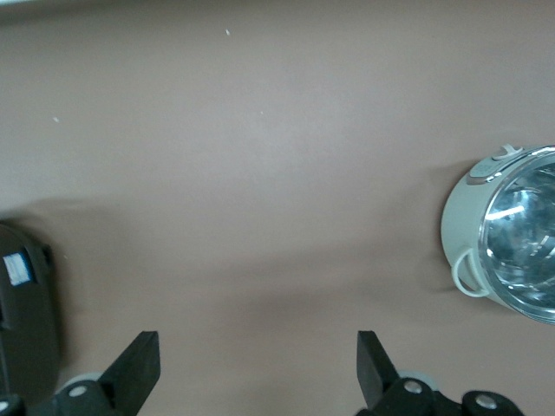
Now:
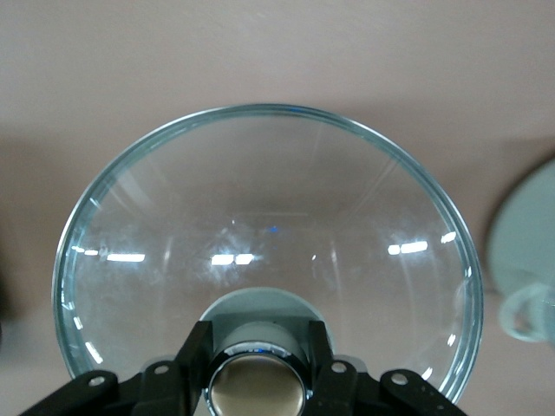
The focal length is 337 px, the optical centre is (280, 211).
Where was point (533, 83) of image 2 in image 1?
[433, 133]
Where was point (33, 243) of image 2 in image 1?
[96, 286]
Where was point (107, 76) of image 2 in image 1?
[163, 156]
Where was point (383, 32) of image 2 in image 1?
[334, 113]
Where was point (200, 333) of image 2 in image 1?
on the gripper
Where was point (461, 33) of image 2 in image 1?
[381, 109]
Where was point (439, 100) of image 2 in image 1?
[378, 149]
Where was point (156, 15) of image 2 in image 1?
[196, 118]
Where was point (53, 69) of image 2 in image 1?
[129, 156]
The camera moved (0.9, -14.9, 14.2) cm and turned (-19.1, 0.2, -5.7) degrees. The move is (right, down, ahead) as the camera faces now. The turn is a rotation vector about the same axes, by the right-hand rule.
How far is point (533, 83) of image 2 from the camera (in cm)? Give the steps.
In image 1: (433, 133)
Lens distortion: small
Corrected for the turn = (433, 133) rotated by (19.1, -0.2, 5.7) degrees = (467, 19)
Disparity in x = 467 - 533 = -66 px
Pixels from centre = 467 - 280 = 187 px
Depth = (focal length × move right - pixels from centre × move ahead) / disparity = (337 × 0.9 - 187 × 14.2) / (-66) = (303.3 - 2655.4) / (-66) = -2352.1 / (-66) = 35.6 cm
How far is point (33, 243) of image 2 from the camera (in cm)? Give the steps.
In image 1: (96, 286)
Lens distortion: small
Corrected for the turn = (96, 286) rotated by (19.1, -0.2, 5.7) degrees = (95, 154)
Disparity in y = 154 - 243 = -89 px
Pixels from centre = 154 - 211 = -57 px
Depth = (focal length × move down - pixels from centre × move ahead) / disparity = (337 × (-14.9) - (-57) × 14.2) / (-89) = (-5021.3 - (-809.4)) / (-89) = -4211.9 / (-89) = 47.3 cm
